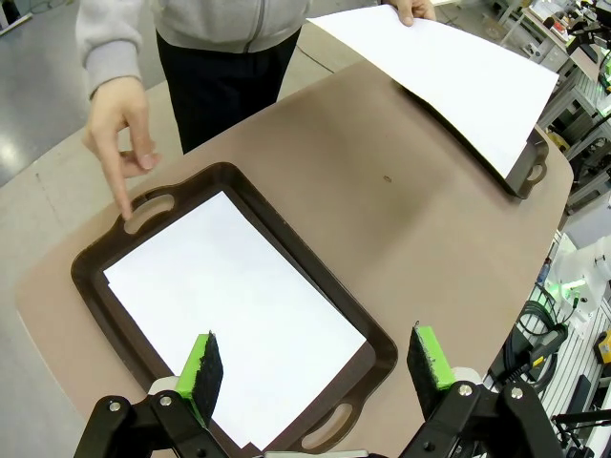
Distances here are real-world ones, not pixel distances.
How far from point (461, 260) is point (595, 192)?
205.6 centimetres

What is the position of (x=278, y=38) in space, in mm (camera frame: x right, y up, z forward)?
(-52, 391, 624)

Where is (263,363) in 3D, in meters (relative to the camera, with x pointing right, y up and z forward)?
(-0.052, -0.170, 0.420)

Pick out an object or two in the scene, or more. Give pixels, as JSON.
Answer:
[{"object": "held sheet", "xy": [449, 67]}]

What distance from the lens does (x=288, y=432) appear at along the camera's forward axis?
0.390 metres

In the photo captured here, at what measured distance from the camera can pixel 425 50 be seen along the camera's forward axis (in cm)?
39.0

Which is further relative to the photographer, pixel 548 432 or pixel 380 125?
pixel 380 125

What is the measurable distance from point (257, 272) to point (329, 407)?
21.0 centimetres

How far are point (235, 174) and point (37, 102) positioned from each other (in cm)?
184.3

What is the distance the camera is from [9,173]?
126.9 cm

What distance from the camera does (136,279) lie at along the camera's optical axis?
16.62 inches

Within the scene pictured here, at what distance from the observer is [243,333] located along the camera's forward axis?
430 mm

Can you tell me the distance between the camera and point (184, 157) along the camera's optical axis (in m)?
0.516

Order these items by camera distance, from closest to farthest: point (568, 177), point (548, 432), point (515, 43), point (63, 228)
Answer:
point (548, 432) < point (568, 177) < point (63, 228) < point (515, 43)

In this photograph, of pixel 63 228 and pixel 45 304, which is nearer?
pixel 45 304

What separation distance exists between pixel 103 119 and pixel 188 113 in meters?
0.462

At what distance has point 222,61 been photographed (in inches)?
23.96

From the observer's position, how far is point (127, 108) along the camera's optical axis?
0.325m
